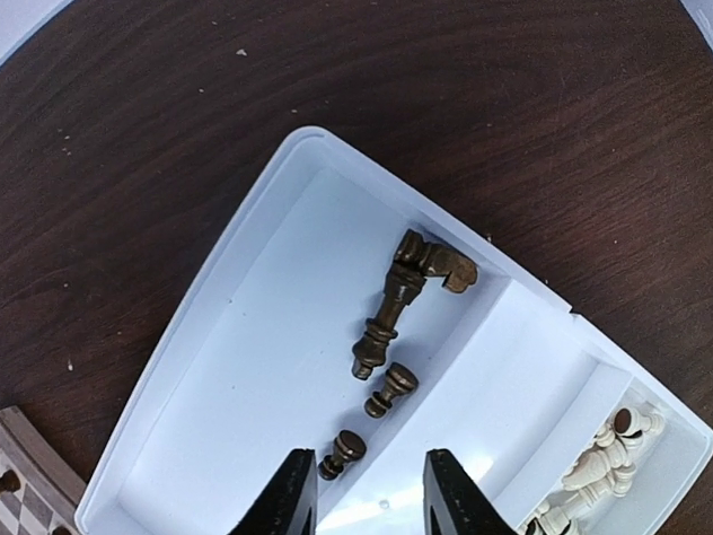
In camera coordinates, the spot at column 577, row 157 has a depth of 179 mm.
In this image, the depth of the spot at column 228, row 275 is roughly 169 mm.
The distance between the lens and the spot at column 59, row 432 is 198 mm.
The spot at column 519, row 126 lies at a distance from the spot at column 251, row 411 of about 205 mm.
Relative to the camera, the spot at column 640, row 63 sits at a depth of 176 mm.
From the lens, the spot at column 519, row 126 is about 181 mm away.
The estimated depth of the spot at column 251, row 411 from the camera is 184 mm.
